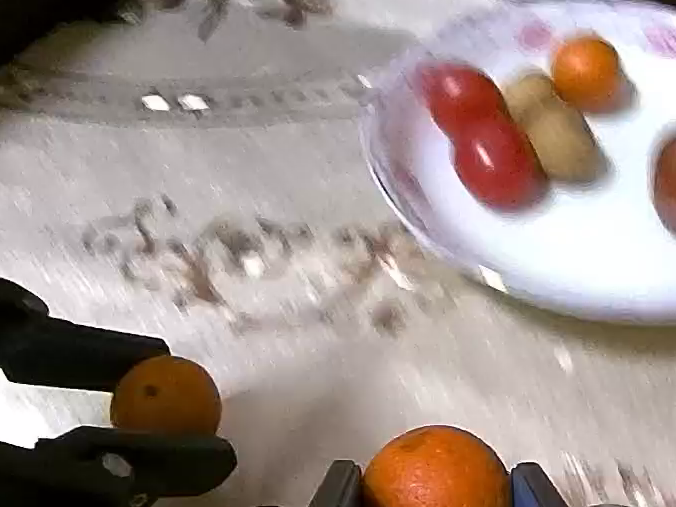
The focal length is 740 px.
### Look at the dark tomato at (496, 162). Is the orange fruit at (435, 496) farther from the camera than that, or closer?
closer

### Look at the orange fruit at (435, 496): is the white floral plate at (590, 252) to its left or its right in the photo?
right

### Which is it for the orange fruit at (435, 496) to reach the white floral plate at (590, 252): farther from the camera, or closer to it?
farther

### In the image, to move the white floral plate at (590, 252) to the orange fruit at (435, 496), is the direction down or up?
down

### Would moving the dark tomato at (496, 162) left or right bring it to the horizontal centre of the image?
left

### Considering the gripper fingers open to 0.04 m, is the dark tomato at (496, 162) too wide to fit between them? (yes/no)
No

